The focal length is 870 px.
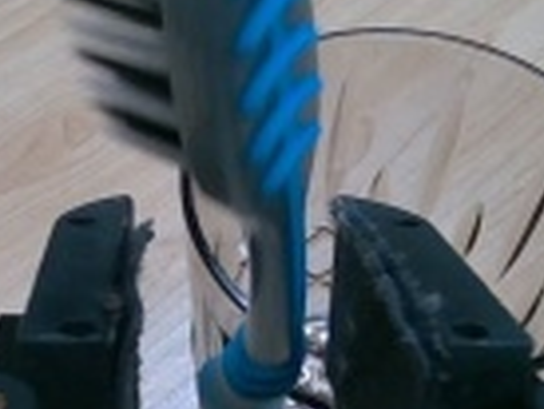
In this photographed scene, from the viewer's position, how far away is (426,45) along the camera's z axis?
17.4 centimetres

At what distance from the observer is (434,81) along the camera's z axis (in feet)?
0.583

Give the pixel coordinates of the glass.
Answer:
(502, 204)

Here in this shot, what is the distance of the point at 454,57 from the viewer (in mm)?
174

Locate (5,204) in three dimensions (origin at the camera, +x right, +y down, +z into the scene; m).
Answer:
(-0.085, 0.000, 0.266)

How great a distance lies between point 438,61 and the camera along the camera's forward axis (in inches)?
6.91

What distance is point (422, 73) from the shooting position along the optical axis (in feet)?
0.581

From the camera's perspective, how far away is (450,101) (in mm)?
179

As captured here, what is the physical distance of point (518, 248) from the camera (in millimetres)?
184

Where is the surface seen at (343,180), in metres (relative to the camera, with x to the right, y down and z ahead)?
(0.015, -0.005, 0.191)

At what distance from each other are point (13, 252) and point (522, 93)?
0.154 m

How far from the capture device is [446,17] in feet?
1.101
